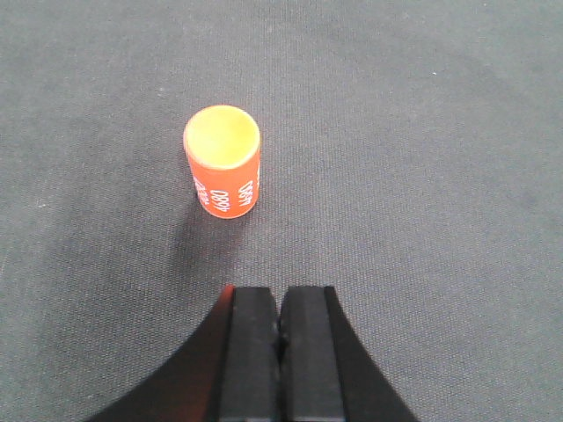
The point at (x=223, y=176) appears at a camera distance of 0.252 meters.
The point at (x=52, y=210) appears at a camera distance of 0.312 meters.
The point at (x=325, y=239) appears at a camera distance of 0.308 meters.
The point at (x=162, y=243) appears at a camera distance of 0.302 meters.
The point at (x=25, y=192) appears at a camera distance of 0.317 meters.
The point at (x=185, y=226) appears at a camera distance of 0.308 meters.
